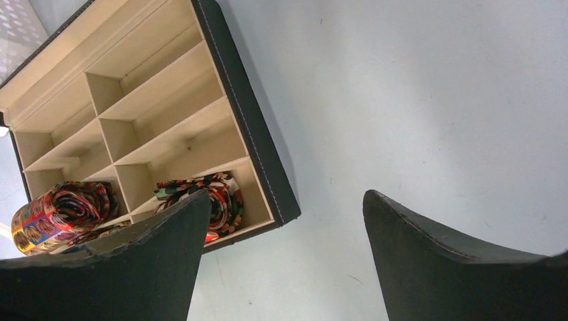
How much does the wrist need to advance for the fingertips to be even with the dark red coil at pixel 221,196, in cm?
7.0 centimeters.
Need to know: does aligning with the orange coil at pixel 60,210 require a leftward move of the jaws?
Yep.
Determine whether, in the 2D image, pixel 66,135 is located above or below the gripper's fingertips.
Above.
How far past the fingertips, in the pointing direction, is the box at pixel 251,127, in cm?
10.6 centimeters.
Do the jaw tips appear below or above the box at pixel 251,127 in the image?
Below.
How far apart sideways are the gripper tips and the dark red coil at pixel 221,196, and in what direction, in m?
0.062 meters left.
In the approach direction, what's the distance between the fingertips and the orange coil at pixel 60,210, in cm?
6.6 centimeters.
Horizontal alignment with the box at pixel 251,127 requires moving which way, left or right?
Left.
